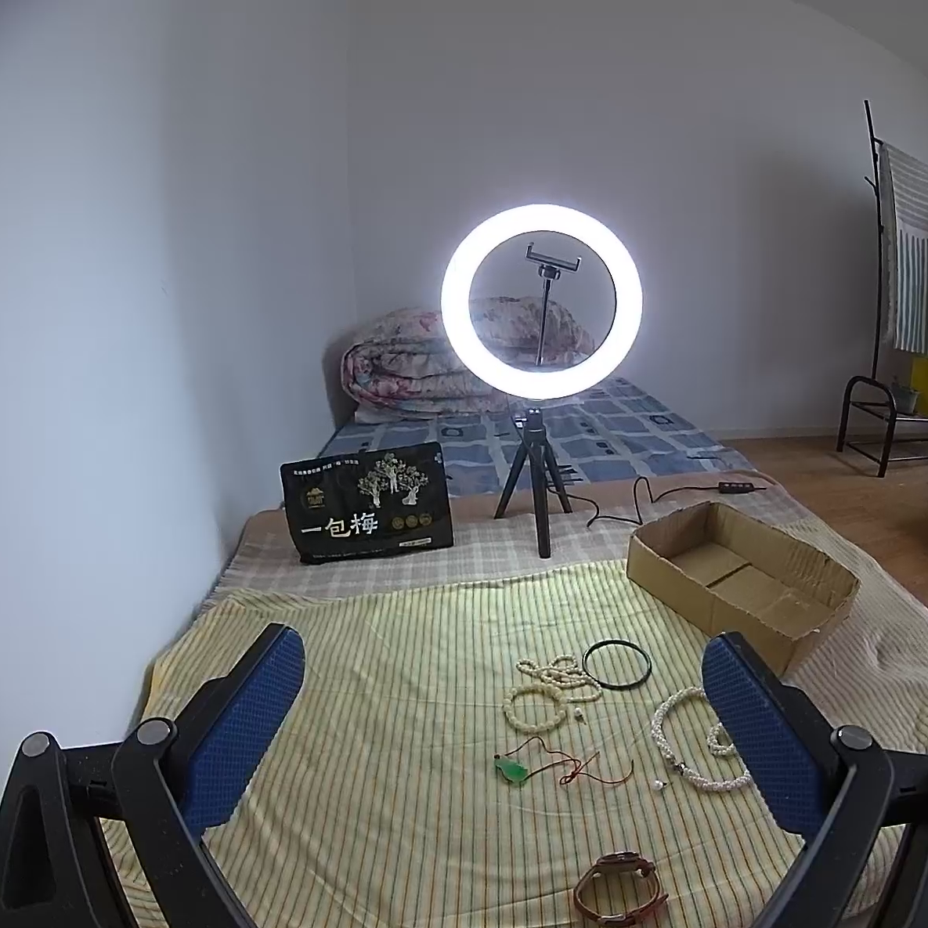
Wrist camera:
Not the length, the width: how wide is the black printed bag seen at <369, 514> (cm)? 15.0 cm, roughly.
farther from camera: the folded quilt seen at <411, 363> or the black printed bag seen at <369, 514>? The farther one is the folded quilt.
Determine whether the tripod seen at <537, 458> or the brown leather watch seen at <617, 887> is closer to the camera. The brown leather watch is closer to the camera.
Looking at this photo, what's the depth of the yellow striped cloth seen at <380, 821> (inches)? Looks like 12.1 in.
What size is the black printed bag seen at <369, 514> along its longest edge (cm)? Roughly 23.6 cm.
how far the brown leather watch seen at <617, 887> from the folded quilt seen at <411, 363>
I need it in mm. That's roughly 1297 mm.
